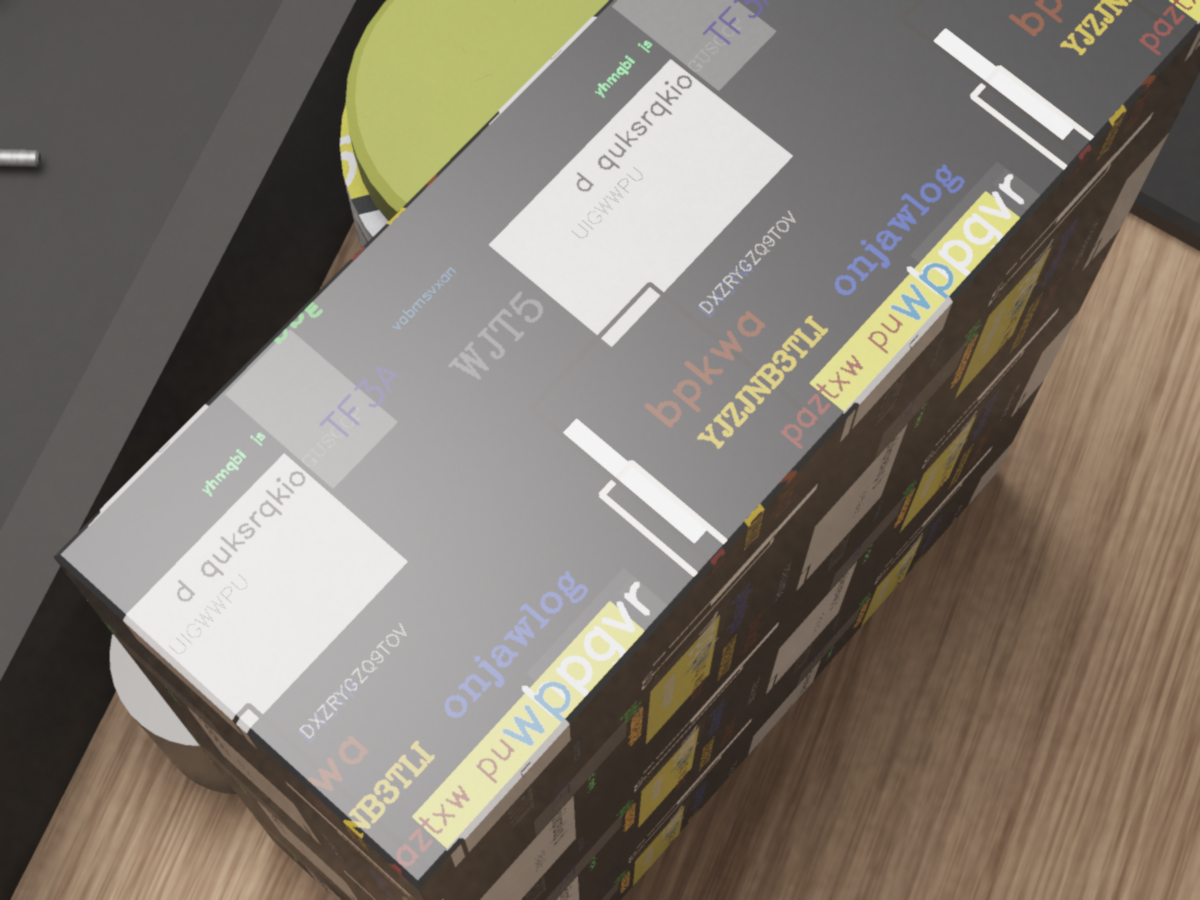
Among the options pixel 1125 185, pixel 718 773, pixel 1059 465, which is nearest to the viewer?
pixel 1125 185

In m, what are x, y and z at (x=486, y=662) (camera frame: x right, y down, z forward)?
(-0.014, 0.027, 0.303)

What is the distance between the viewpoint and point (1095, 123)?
1.073 ft

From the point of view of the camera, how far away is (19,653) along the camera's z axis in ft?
1.500

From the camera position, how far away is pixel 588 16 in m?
0.470

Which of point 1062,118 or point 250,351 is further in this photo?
point 250,351

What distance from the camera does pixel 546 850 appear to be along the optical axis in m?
0.364

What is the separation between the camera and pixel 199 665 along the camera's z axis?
11.93 inches

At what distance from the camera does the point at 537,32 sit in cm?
46.9

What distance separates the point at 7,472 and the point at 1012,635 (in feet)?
0.743

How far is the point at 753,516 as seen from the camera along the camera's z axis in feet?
1.016

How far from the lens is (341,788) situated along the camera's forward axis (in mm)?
298

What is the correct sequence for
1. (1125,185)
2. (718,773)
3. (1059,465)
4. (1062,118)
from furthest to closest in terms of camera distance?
(1059,465) → (718,773) → (1125,185) → (1062,118)

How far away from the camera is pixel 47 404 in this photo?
547 millimetres

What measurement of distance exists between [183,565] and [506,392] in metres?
0.047

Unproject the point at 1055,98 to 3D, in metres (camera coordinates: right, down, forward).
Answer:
(0.062, -0.048, 0.328)

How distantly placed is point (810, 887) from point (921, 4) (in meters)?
0.239

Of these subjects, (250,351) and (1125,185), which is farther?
(250,351)

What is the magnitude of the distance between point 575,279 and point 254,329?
0.702 ft

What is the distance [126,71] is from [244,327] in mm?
95

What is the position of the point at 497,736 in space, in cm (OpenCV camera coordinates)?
(-1.3, 3.6, 30.0)

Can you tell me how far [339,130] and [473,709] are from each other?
248 millimetres

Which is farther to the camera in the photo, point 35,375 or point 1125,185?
point 35,375
